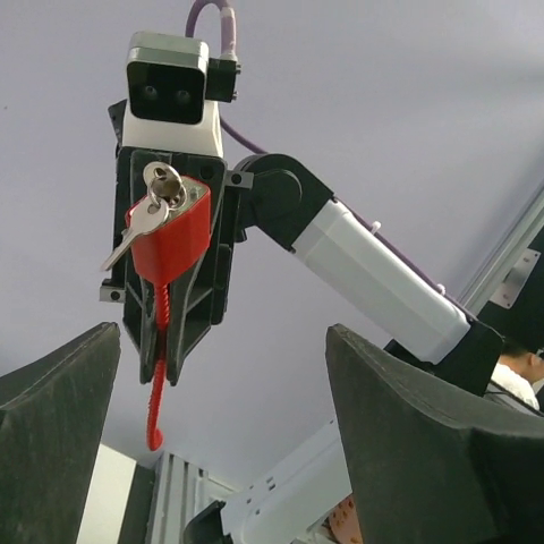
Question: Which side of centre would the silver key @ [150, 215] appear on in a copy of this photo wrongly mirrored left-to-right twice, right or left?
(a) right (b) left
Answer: (b)

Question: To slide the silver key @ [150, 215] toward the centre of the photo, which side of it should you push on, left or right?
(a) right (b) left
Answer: (b)

